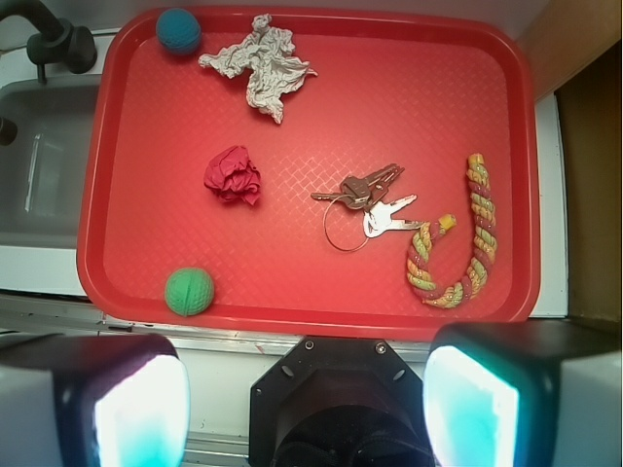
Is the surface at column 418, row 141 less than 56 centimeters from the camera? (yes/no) yes
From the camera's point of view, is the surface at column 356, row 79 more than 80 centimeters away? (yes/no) no
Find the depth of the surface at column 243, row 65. 32 centimeters.
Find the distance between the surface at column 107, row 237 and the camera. Around 33 centimeters.
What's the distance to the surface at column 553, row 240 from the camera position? 33 centimeters or so.
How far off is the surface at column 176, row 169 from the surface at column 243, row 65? Looks like 13 centimeters.
